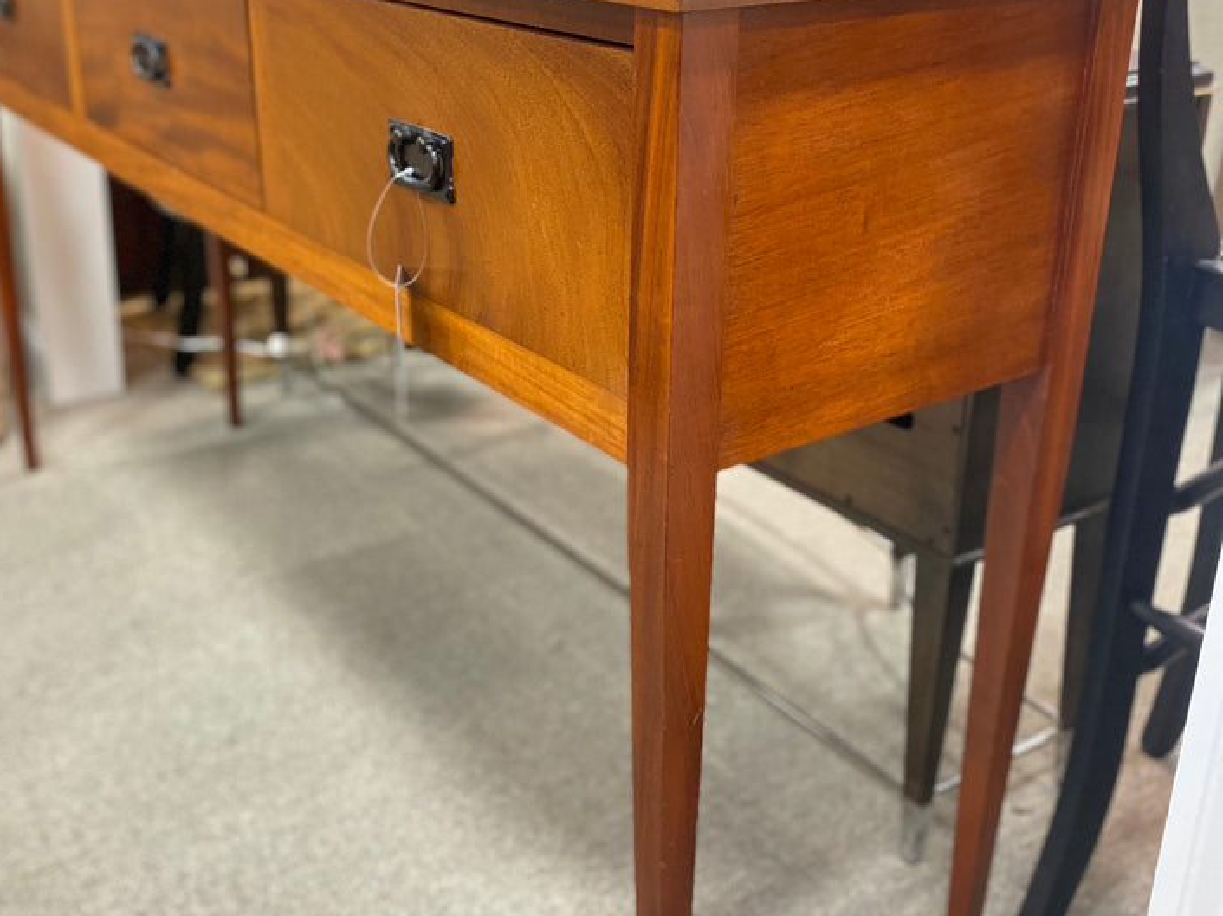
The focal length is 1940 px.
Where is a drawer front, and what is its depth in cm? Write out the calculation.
Location: (501, 163)
Edges: (260, 11), (627, 288)
Span in pixels = √((627 - 260)² + (288 - 11)²) = 460 px
True span ≈ 32.2 cm
Depth = focal length × true span / span in pixels = 1940 × 32.2 / 460 = 135.8 cm
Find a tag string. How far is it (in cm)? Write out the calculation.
Location: (399, 290)
Edges: (392, 174), (402, 419)
Span in pixels = √((402 - 392)² + (419 - 174)²) = 245 px
True span ≈ 18.8 cm
Depth = focal length × true span / span in pixels = 1940 × 18.8 / 245 = 148.9 cm
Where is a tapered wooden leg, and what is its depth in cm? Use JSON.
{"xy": [672, 532], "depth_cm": 126.7}
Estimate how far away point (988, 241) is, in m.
1.379
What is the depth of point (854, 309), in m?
1.322
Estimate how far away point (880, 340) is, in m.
1.350
